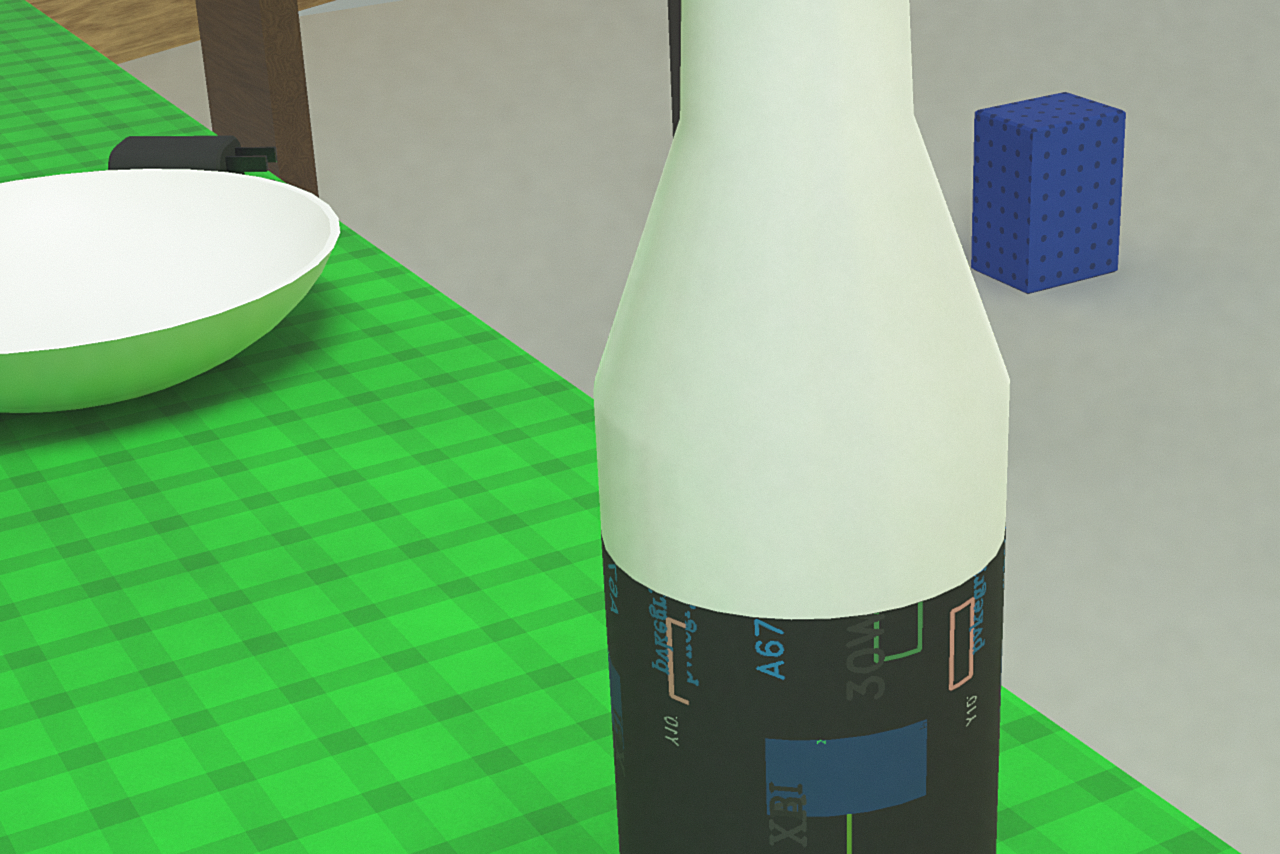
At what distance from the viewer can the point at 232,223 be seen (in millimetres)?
749

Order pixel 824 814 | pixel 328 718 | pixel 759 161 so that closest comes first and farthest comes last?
pixel 759 161
pixel 824 814
pixel 328 718

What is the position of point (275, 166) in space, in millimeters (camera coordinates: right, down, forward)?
(-374, -267, 2144)

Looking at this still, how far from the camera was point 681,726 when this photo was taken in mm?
300

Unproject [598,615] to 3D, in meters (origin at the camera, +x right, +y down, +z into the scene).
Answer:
(-0.010, 0.047, 0.525)

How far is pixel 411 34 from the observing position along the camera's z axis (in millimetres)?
5002

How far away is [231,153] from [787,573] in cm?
61.1

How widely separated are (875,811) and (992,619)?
32 millimetres

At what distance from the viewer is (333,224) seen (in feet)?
2.287

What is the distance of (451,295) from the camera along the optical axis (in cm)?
332.9

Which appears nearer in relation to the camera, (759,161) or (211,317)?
(759,161)

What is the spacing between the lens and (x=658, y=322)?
0.284 metres

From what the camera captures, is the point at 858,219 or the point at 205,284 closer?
the point at 858,219

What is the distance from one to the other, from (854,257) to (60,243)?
21.22 inches

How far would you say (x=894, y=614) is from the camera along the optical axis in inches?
11.29

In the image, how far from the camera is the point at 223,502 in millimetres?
595

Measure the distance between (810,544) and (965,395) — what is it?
0.029m

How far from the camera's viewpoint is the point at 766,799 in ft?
0.977

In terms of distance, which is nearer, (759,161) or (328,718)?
(759,161)

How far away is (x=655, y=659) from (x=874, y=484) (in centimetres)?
4.4

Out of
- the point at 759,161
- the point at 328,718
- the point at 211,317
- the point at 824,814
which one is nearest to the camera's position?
the point at 759,161

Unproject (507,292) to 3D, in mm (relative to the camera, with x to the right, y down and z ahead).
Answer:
(-211, -214, 3330)

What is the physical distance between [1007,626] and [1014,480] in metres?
0.373
